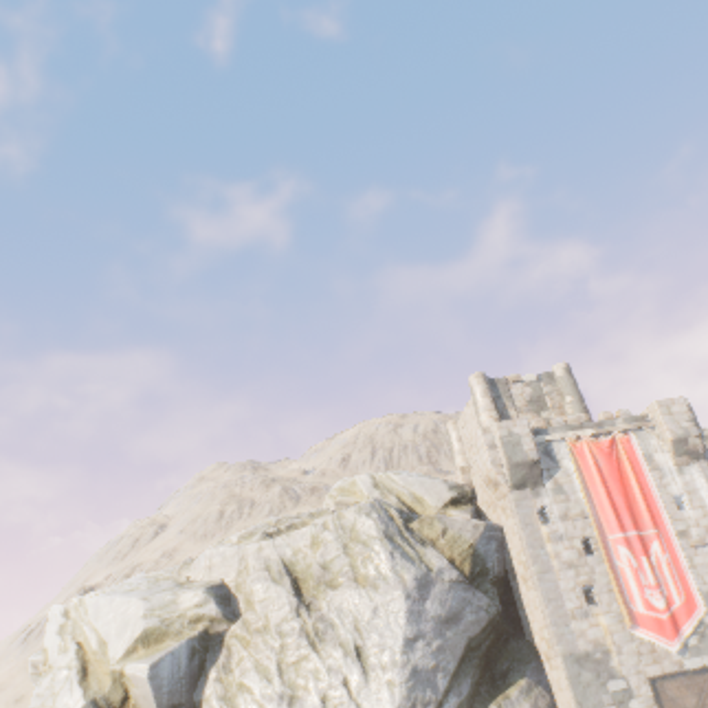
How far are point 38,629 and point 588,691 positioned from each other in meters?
62.5

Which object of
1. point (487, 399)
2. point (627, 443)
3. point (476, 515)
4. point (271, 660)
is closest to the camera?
point (271, 660)

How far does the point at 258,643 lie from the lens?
26760mm

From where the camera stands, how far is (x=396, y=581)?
26.4 meters

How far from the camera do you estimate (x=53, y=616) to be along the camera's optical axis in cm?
3170

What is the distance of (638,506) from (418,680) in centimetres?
1168

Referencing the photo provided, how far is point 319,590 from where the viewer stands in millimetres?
27519

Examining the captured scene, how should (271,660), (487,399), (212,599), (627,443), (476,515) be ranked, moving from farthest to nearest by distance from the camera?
(487,399), (476,515), (627,443), (212,599), (271,660)

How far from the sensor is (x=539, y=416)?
36517 millimetres

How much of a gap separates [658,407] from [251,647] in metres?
20.0

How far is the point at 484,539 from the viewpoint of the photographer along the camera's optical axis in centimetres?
2930

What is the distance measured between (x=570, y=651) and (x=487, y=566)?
15.2ft

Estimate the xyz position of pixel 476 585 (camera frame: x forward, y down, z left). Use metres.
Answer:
(28.06, 9.58, -4.99)

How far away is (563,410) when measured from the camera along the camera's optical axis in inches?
1450

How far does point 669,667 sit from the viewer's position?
25495 mm

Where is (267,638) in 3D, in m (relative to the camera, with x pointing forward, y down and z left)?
(26.66, 11.14, 3.33)

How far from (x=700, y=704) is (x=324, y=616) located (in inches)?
559

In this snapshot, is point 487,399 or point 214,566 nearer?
point 214,566

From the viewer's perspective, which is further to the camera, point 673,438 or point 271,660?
point 673,438

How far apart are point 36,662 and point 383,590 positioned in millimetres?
17331

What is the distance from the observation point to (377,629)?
25.3m

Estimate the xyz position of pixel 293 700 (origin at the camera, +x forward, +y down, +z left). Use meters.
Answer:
(24.49, 12.48, 2.13)

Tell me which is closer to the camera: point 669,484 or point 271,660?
point 271,660
